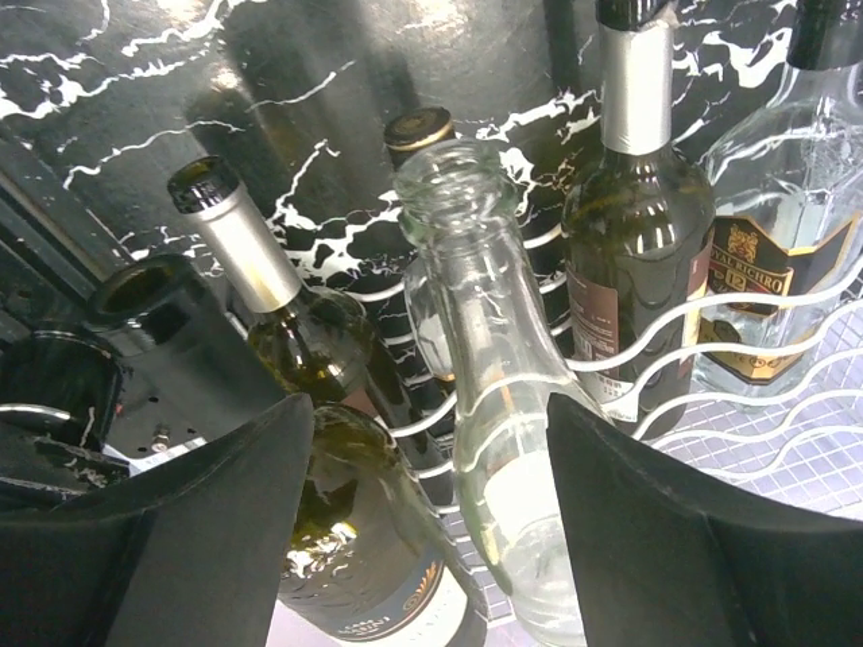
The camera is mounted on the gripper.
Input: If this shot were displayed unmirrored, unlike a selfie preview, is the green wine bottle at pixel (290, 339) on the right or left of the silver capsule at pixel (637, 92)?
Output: left
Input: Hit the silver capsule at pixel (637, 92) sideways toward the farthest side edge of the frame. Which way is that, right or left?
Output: left
